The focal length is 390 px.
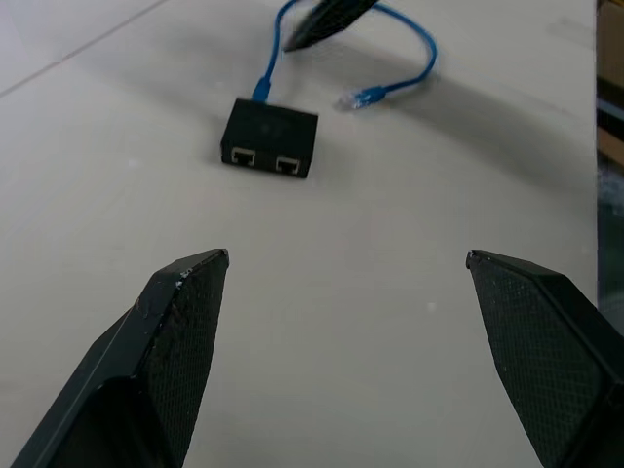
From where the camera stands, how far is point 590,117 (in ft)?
1.100

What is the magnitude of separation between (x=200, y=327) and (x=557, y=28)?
521 mm

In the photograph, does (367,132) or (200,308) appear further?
(367,132)

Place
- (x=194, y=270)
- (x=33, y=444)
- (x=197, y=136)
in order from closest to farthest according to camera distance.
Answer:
(x=33, y=444)
(x=194, y=270)
(x=197, y=136)

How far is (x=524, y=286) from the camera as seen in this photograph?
75 millimetres

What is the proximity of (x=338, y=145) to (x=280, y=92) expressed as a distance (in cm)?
6.0

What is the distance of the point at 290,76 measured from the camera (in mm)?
280

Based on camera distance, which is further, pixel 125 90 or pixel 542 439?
pixel 125 90

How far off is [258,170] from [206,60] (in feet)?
0.353

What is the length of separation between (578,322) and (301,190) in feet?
0.579

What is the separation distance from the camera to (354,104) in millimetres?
275

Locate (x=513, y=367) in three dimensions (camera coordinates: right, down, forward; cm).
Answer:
(4.2, 2.7, 7.9)

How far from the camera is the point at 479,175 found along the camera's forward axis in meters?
0.264

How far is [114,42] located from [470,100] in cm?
27.4

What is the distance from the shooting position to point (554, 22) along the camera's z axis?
0.429 metres

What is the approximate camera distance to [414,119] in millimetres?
283

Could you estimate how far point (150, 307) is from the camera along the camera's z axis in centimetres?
6.7

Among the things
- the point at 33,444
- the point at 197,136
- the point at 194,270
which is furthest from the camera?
the point at 197,136

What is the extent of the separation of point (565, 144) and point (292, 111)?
227 millimetres

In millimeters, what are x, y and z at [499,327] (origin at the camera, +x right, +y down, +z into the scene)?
(42, 20, 85)

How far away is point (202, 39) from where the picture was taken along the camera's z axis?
28.7 centimetres

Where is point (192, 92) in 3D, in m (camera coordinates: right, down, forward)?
(-0.079, -0.097, 0.255)
